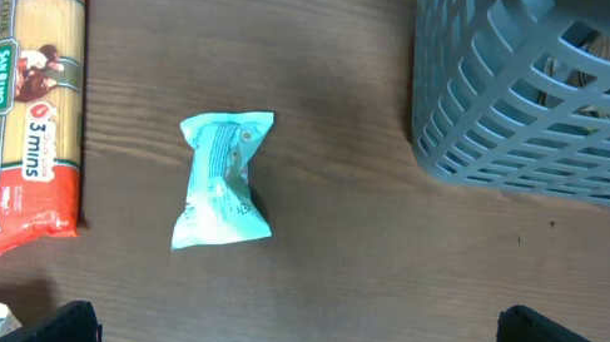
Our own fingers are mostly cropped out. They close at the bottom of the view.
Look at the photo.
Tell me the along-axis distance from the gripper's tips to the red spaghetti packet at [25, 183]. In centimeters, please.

Around 22.5 centimeters

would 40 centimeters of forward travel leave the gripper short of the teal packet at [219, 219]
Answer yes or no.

No

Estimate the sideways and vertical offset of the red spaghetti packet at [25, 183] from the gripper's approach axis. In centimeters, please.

Left by 22.4 centimeters, then down by 7.5 centimeters

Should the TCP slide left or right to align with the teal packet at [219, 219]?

Left

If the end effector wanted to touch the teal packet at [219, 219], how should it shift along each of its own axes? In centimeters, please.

Left by 6.3 centimeters, then down by 9.8 centimeters, then forward by 20.7 centimeters

